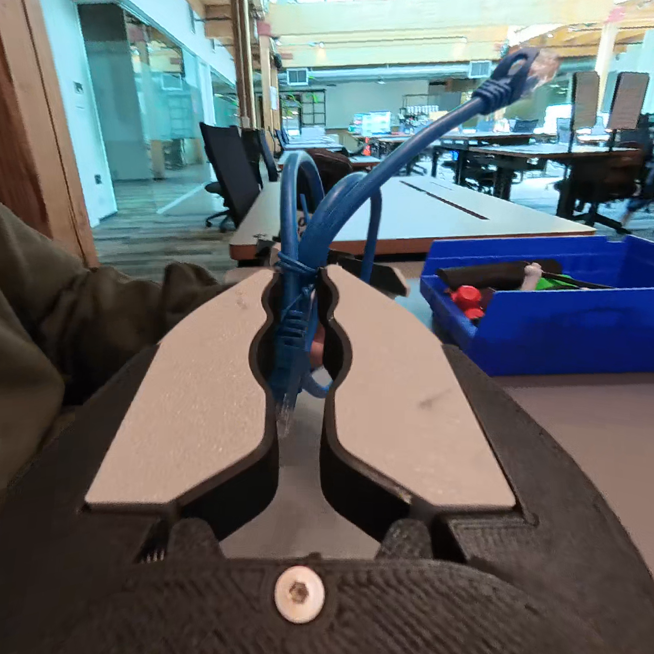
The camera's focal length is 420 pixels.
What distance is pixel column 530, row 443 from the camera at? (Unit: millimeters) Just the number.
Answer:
77
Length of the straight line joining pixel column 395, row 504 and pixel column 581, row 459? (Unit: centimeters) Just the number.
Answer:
36.2
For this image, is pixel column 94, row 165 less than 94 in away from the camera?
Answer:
No
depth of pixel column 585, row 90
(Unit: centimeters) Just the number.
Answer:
254.2
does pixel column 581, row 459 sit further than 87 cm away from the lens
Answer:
No
